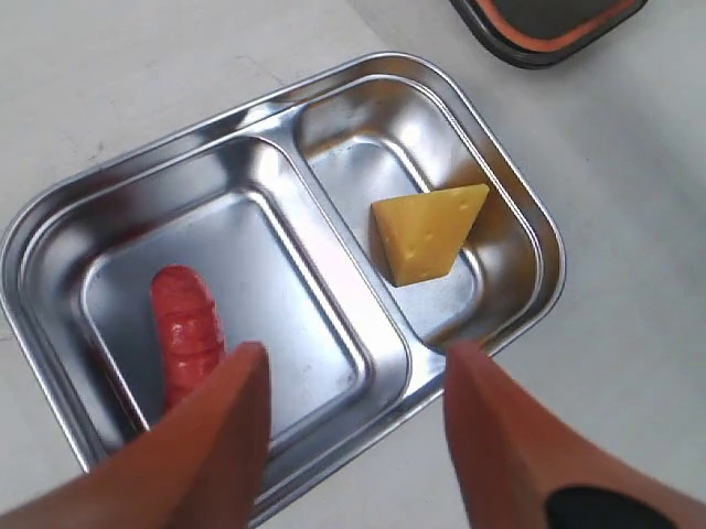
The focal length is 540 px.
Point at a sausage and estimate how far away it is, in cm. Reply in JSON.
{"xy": [190, 331], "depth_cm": 24.1}
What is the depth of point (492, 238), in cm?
29.3
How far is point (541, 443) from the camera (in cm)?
7.8
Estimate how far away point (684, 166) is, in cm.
37.0
